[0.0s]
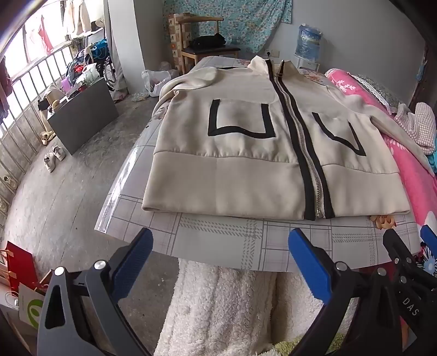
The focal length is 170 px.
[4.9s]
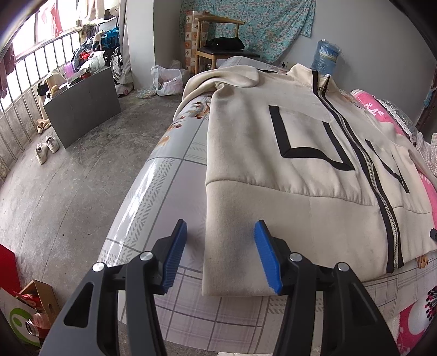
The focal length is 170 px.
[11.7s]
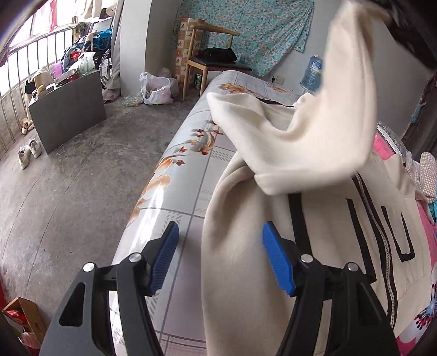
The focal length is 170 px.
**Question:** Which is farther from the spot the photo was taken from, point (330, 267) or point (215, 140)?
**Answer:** point (215, 140)

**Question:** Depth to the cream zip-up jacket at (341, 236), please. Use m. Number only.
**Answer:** 0.147

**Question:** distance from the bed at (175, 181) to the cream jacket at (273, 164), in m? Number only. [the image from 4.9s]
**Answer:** 0.095

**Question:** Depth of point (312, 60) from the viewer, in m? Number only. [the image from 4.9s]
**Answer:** 1.241

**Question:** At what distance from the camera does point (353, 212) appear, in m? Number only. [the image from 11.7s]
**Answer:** 0.175

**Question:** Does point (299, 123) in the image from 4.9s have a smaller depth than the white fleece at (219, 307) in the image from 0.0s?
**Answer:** No

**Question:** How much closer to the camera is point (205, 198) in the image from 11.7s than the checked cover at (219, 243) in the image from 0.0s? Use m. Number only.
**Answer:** 0.028

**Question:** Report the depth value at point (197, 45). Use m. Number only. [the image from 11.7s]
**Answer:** 1.212

